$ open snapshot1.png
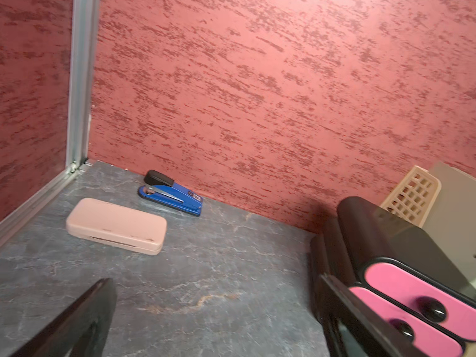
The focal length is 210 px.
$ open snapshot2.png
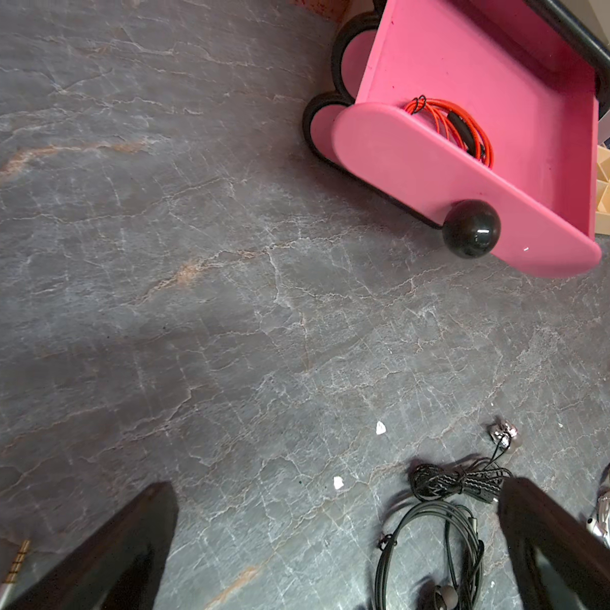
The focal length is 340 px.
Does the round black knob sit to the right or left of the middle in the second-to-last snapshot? right
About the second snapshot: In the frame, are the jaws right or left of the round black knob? left
